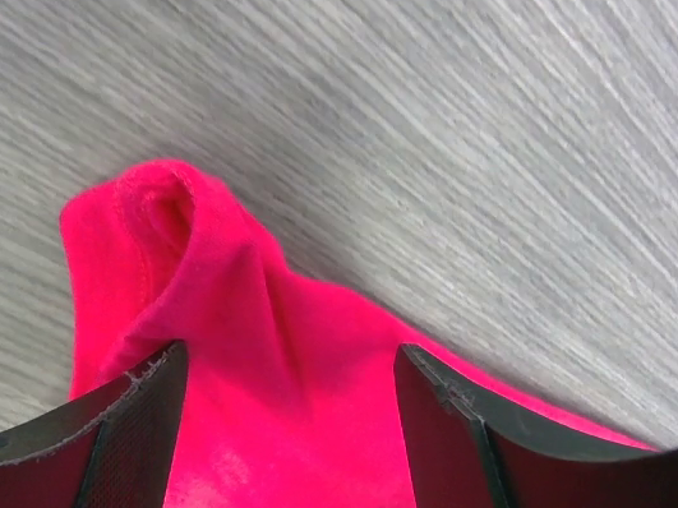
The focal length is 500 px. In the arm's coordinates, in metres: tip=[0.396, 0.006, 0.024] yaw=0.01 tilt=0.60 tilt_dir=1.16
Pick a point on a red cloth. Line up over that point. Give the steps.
Red cloth: pixel (291, 498)
Where the gripper would land: (288, 341)
Error right in the picture ≈ 0.001 m
Error up in the picture ≈ -0.063 m
Picture right, in the arm's axes = (cos(yaw), sin(yaw)) = (cos(0.01), sin(0.01)) = (1.000, 0.010)
Picture up, in the arm's axes = (-sin(yaw), cos(yaw)) = (-0.010, 1.000)
Move = error right × picture right + error up × picture up = 0.001 × (1.000, 0.010) + (-0.063) × (-0.010, 1.000) = (0.002, -0.063) m
Goal = tip + move = (0.396, 0.006) + (0.002, -0.063) = (0.398, -0.057) m
Distance to move = √(0.002² + (-0.063)²) = 0.063 m
Already lined up (within 0.02 m)? 0.063 ≥ 0.02, so no
